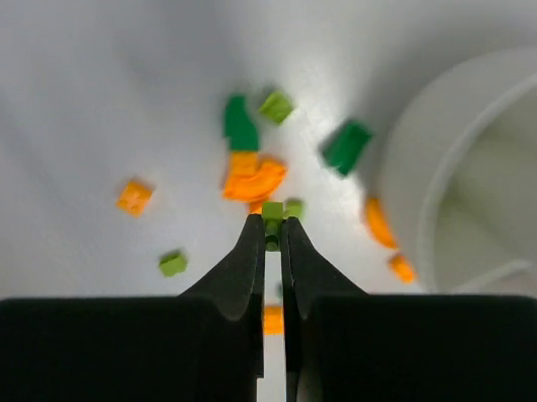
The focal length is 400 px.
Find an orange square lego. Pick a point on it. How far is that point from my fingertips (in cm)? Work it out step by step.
Where the fingertips would meet: pixel (273, 221), depth ≈ 14.9 cm
Orange square lego: pixel (133, 201), depth ≈ 24.5 cm
Ahead = object depth - fingertip depth = 24.5 - 14.9 = 9.6 cm
Right of the fingertips ≈ -8.8 cm
Down from the fingertips ≈ 0.2 cm
Straight-line distance = sqrt(ahead^2 + right^2 + down^2) = sqrt(9.6^2 + (-8.8)^2 + 0.2^2) = 13.0 cm
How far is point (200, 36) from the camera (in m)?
0.225
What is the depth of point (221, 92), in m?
0.235
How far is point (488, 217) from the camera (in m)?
0.192
